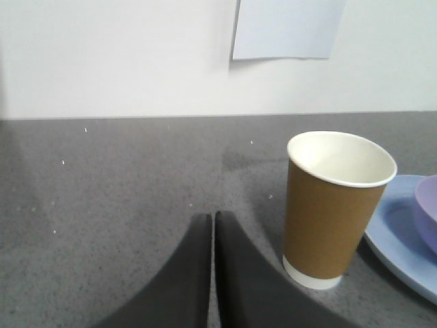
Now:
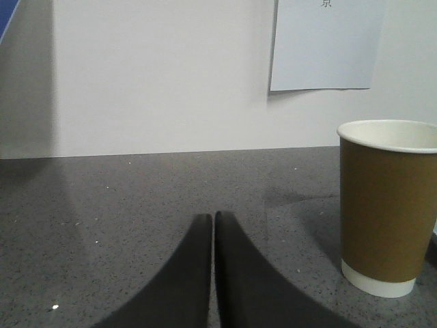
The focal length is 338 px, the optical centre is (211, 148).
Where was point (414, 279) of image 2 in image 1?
[340, 276]
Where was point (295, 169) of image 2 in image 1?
[251, 142]
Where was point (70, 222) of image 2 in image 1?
[26, 207]
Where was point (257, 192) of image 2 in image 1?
[213, 171]
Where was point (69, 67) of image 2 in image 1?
[12, 22]
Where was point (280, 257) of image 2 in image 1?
hidden
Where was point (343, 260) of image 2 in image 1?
[284, 256]
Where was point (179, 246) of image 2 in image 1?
on the gripper
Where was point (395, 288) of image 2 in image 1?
[324, 282]
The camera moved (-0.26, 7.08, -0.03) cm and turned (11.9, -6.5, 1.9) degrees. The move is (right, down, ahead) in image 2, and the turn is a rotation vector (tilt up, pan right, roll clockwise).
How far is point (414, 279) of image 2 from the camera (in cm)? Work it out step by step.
Match in image 1: (340, 276)
Lens distortion: small
Corrected for the turn = (340, 276) rotated by (-11.9, 6.5, -1.9) degrees = (410, 369)
Parallax in y = 369 - 279 = 90 px
Pixels from centre = 369 - 148 = 221 px
Depth = (focal length × move down - pixels from centre × move ahead) / parallax = (338 × 7.08 - 221 × (-0.03)) / 90 = (2393.04 - (-6.63)) / 90 = 2399.67 / 90 = 26.7 cm
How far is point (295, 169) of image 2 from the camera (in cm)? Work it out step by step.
Match in image 1: (251, 142)
Lens distortion: small
Corrected for the turn = (251, 142) rotated by (-11.9, 6.5, -1.9) degrees = (293, 212)
Parallax in y = 212 - 169 = 43 px
Pixels from centre = 212 - 148 = 64 px
Depth = (focal length × move down - pixels from centre × move ahead) / parallax = (338 × 7.08 - 64 × (-0.03)) / 43 = (2393.04 - (-1.92)) / 43 = 2394.96 / 43 = 55.7 cm
